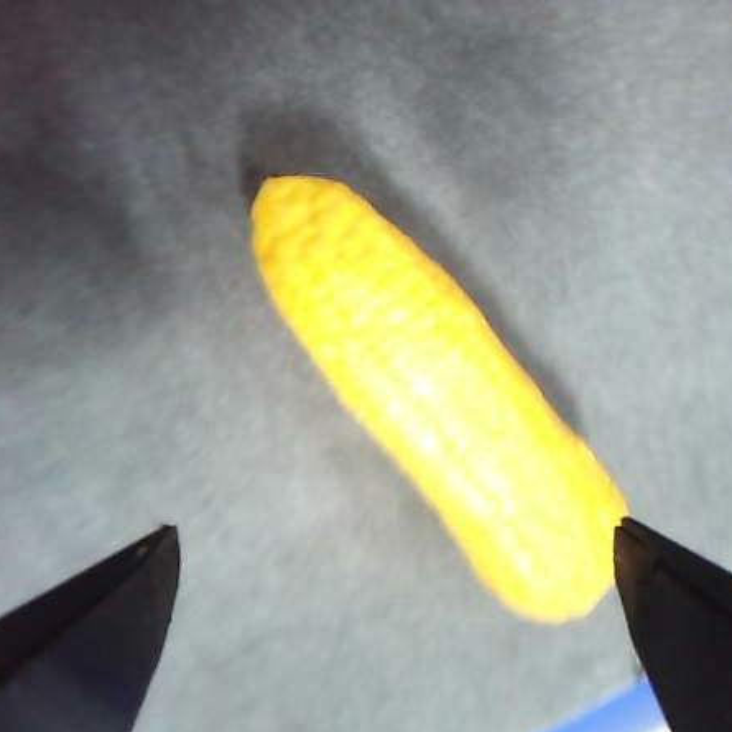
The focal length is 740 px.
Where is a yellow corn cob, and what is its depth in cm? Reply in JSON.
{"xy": [395, 336], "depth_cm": 16.3}
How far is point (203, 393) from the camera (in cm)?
19.1
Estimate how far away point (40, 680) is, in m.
0.09
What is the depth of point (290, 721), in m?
0.22
